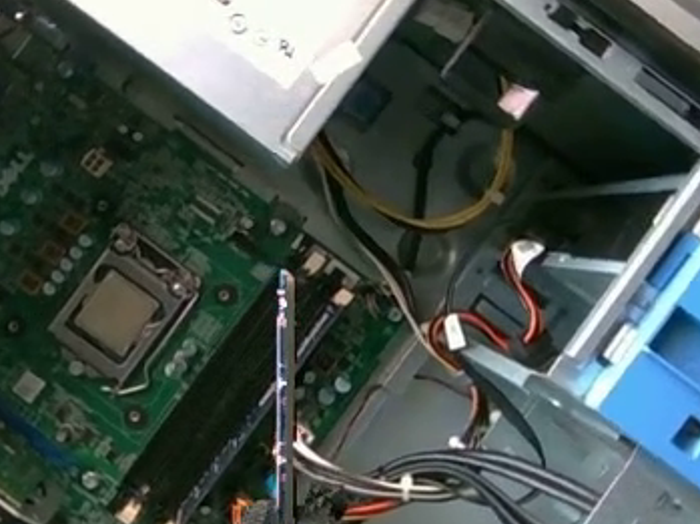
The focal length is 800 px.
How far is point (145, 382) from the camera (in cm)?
39.2
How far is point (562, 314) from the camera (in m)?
0.363
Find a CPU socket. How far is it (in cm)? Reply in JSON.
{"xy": [135, 292], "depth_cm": 39.0}
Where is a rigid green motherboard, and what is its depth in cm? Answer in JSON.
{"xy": [37, 388], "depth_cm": 39.5}
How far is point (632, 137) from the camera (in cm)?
28.4
